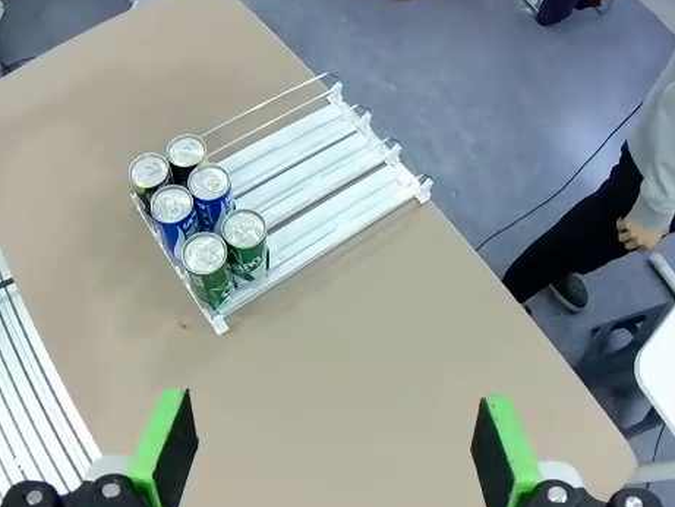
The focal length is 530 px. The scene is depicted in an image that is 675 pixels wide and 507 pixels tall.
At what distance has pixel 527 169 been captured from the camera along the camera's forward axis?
1.968 m

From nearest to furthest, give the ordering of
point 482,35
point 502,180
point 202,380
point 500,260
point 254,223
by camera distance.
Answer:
point 254,223
point 202,380
point 500,260
point 502,180
point 482,35

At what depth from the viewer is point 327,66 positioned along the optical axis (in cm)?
205.4

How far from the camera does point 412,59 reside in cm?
212.8

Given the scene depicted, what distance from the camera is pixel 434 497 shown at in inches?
24.46

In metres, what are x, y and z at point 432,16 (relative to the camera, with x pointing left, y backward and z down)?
(-0.447, -2.256, -1.099)

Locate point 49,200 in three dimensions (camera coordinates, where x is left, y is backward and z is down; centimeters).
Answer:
(45.0, -73.6, -8.5)

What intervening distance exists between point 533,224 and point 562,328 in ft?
1.315

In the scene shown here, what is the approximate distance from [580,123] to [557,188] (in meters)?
0.404

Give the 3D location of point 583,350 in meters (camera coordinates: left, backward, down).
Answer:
(-0.864, -1.688, 0.339)

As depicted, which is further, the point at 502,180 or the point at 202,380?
the point at 502,180

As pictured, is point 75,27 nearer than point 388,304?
No

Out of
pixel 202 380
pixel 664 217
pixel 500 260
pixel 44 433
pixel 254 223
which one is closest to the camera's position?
pixel 254 223

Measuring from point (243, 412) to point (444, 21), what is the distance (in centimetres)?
214.9

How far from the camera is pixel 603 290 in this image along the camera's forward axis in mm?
1788

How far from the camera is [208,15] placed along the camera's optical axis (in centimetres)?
92.3

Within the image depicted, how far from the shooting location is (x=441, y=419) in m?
0.664

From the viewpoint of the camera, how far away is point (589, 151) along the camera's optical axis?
2.045 metres

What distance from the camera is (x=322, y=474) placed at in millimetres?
623

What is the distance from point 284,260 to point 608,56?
2.406 meters

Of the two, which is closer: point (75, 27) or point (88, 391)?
point (88, 391)

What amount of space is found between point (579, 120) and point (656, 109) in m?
1.515

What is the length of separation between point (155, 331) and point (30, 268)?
228mm
